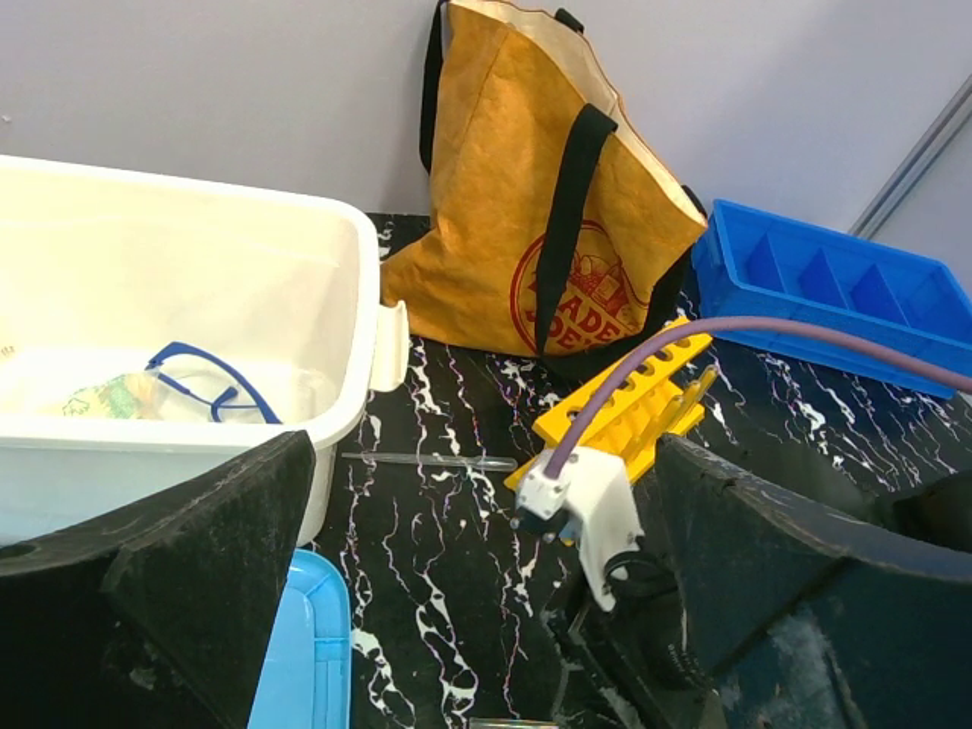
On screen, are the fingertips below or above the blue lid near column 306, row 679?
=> above
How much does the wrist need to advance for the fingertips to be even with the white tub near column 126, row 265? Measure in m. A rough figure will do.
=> about 0.28 meters
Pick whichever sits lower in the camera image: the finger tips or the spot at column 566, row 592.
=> the spot at column 566, row 592
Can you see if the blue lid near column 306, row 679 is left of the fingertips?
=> yes
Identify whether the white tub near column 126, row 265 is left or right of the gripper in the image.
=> left
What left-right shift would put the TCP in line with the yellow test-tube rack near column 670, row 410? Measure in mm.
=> 167 millimeters to the right
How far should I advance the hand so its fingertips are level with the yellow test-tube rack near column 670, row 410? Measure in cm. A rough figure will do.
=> about 24 centimeters
